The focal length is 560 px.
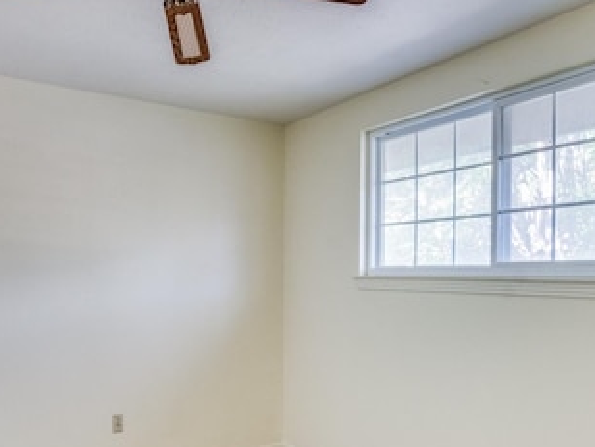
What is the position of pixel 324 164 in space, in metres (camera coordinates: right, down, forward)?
(0.17, -0.38, 3.85)

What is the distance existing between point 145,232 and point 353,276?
136 centimetres

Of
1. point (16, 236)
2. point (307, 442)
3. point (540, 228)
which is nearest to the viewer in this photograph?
point (540, 228)

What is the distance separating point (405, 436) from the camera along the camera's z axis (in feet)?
10.0

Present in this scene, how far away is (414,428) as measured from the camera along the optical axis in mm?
3008

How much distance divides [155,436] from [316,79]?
242 centimetres

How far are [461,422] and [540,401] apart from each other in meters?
0.45

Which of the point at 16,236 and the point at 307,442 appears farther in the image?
the point at 307,442

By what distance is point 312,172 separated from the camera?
13.0 feet

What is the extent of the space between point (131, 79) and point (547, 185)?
2250mm

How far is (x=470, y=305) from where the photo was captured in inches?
110

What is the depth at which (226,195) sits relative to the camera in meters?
3.95

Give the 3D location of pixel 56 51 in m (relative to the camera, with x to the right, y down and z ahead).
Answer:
(-1.20, -0.84, 2.80)

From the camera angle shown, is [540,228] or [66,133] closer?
[540,228]

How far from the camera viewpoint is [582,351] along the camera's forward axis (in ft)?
7.60

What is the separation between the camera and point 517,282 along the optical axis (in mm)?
2581

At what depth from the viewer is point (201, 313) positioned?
377 centimetres

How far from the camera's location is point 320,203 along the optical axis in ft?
12.7

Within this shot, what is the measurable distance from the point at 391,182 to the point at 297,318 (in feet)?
3.98

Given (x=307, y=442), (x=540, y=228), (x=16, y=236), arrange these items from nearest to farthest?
(x=540, y=228), (x=16, y=236), (x=307, y=442)

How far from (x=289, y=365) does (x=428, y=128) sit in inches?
75.5

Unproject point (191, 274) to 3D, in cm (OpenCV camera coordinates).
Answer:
(-72, 35, 375)

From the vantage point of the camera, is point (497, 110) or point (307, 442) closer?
point (497, 110)
